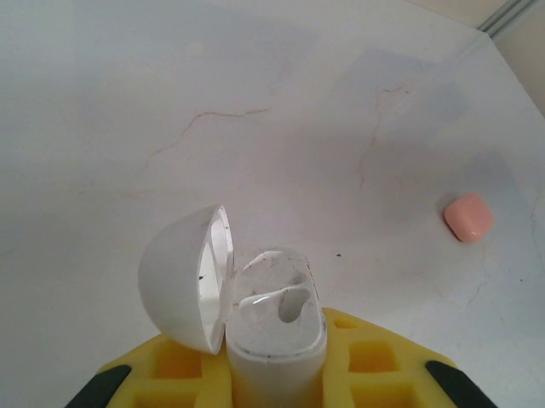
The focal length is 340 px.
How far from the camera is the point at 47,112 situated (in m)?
0.205

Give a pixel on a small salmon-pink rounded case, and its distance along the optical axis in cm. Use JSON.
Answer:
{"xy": [468, 218], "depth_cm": 33.0}

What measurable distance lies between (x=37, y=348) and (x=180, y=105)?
0.583 feet

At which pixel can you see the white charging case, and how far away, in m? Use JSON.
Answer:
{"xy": [274, 327], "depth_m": 0.066}

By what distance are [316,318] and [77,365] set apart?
147 millimetres

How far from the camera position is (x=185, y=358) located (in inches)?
2.75

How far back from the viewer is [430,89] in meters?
0.467

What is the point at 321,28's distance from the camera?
0.404 meters

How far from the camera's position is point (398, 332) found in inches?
9.99

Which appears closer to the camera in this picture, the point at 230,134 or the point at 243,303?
the point at 243,303

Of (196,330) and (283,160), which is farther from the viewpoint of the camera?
(283,160)

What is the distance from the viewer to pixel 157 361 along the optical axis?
0.066 metres

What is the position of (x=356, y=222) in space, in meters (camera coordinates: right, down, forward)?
(0.071, 0.017, 0.285)

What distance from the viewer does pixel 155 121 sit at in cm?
23.8

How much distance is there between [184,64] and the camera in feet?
0.905

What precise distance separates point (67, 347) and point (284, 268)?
0.138 metres

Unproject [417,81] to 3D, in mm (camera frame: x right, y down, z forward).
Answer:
(199, -167, 459)

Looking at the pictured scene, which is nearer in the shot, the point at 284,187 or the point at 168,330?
the point at 168,330

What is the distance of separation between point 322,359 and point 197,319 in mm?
24
